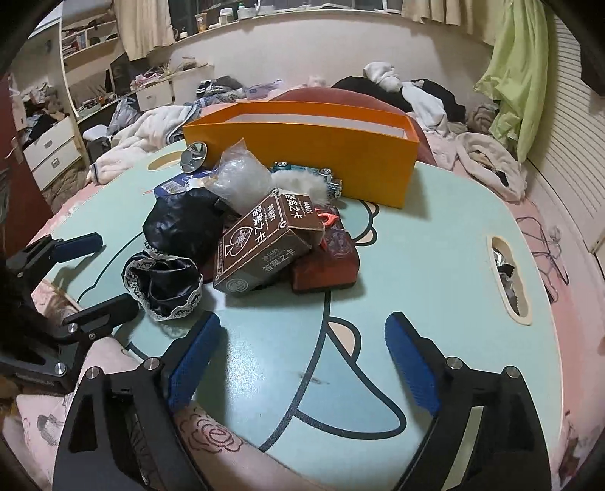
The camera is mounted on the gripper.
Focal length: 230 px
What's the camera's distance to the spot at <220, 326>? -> I'd say 113 millimeters.
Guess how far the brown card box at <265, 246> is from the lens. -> It's about 108 millimeters away.
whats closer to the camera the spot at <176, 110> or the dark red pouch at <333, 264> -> The dark red pouch at <333, 264> is closest.
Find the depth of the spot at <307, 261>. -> The depth is 119 millimeters.
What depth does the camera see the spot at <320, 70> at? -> Somewhere near 1031 millimeters.
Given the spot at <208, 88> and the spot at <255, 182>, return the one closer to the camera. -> The spot at <255, 182> is the nearer one.
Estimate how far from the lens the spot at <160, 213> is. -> I'd estimate 125 millimeters.
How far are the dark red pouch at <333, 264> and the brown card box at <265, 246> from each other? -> About 37 millimeters.
